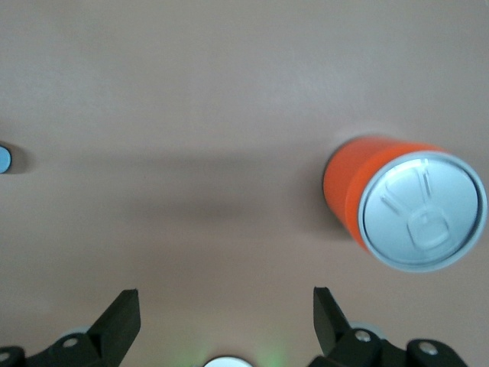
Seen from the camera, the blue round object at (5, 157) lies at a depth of 0.591 m.
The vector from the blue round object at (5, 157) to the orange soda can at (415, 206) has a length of 0.740 m.
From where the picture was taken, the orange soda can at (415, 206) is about 0.380 m away.
